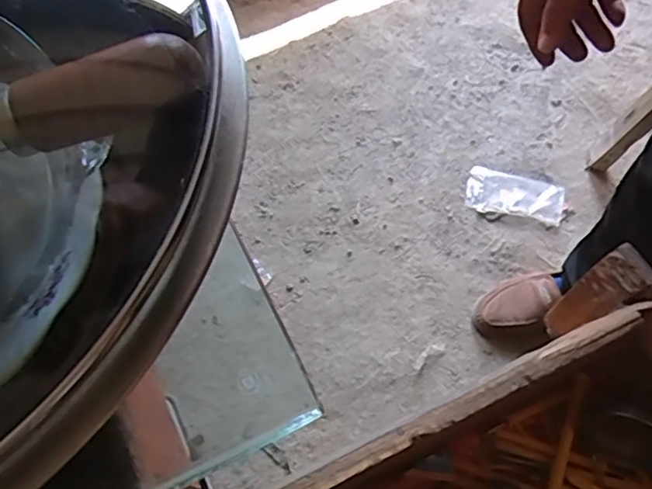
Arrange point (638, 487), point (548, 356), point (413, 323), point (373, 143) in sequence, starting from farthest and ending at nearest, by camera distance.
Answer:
1. point (373, 143)
2. point (413, 323)
3. point (638, 487)
4. point (548, 356)

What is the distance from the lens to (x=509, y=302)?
99.1cm

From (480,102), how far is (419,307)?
0.474 meters

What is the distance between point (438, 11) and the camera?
4.383 feet

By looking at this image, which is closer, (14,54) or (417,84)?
(14,54)

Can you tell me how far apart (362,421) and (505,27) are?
91.0cm

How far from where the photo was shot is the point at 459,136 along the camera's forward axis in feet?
3.891

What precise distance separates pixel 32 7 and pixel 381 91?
1022 mm

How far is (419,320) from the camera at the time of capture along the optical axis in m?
1.017

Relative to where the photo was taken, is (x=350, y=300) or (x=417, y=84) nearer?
(x=350, y=300)

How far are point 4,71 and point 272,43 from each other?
1.086 meters

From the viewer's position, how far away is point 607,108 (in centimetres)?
120.2

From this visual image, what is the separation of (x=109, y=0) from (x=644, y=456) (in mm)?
424

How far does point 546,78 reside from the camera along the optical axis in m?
1.238

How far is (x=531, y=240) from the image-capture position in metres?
1.085

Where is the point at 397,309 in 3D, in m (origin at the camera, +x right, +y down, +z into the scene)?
(0.124, 0.112, 1.023)

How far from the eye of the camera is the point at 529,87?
1.237 m

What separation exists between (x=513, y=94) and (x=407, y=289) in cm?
50.1

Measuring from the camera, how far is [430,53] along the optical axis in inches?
50.46

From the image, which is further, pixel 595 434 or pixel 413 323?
pixel 413 323

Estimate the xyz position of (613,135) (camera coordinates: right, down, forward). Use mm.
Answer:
(523, -198, 1078)

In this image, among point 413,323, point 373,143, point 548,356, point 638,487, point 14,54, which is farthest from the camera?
point 373,143

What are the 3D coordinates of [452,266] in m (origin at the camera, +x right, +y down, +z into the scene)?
(0.224, 0.039, 1.052)
